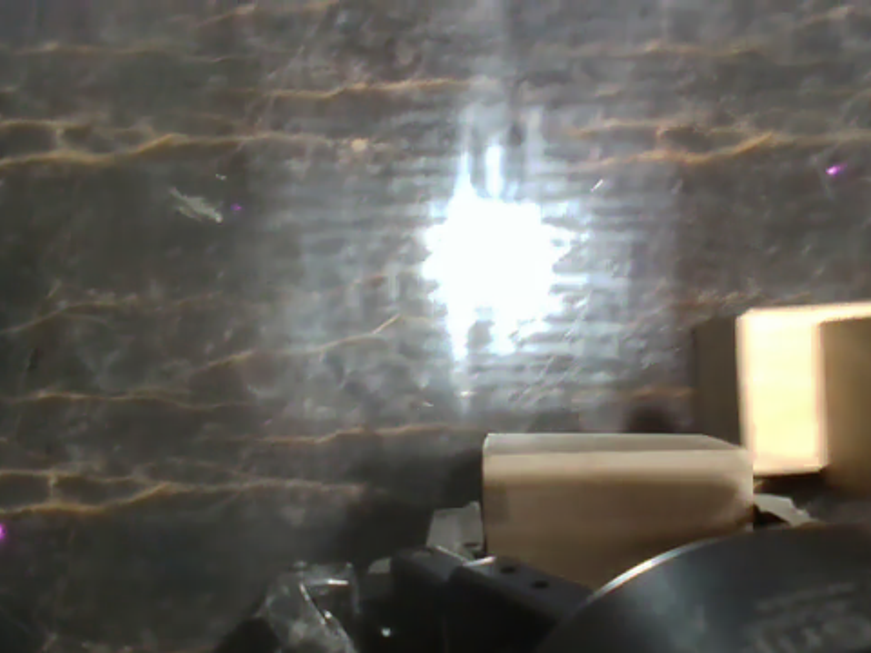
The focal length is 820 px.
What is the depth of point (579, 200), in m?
0.356
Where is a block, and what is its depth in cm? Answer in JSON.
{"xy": [757, 347], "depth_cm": 29.8}
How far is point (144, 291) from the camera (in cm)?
35.1
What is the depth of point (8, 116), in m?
0.351
